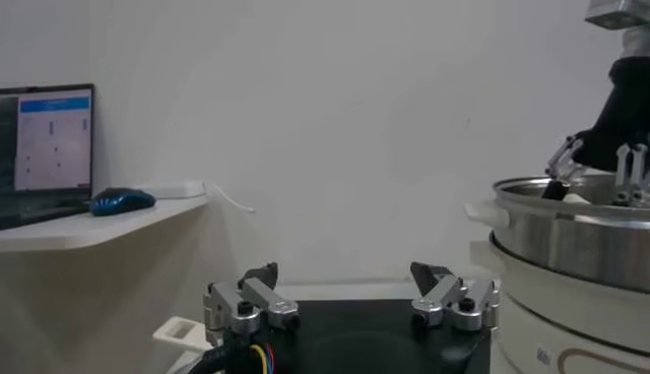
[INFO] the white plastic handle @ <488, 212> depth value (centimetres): 39.1
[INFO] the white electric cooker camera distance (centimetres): 30.9
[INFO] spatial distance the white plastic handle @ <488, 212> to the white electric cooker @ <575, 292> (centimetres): 11.5
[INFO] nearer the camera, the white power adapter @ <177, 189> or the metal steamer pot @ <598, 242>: metal steamer pot
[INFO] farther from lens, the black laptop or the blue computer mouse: black laptop
